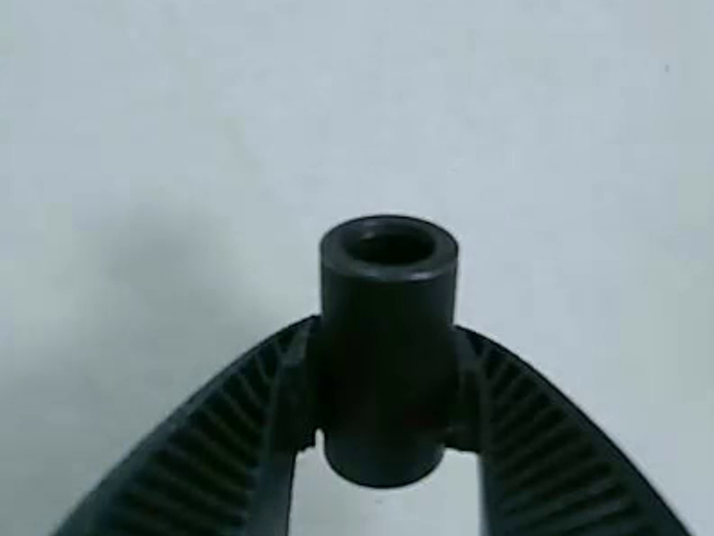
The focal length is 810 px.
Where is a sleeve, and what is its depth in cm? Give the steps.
Position in the image: (388, 323)
Opposite edges: (387, 215), (387, 488)
Size in pixels = 488 - 215 = 273 px
Physical size: about 4.1 cm
Depth = focal length * physical size / size in pixels = 810 * 4.1 / 273 = 12.2 cm
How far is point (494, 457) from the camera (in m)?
0.103
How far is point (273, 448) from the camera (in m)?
0.105
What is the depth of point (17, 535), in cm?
12.6
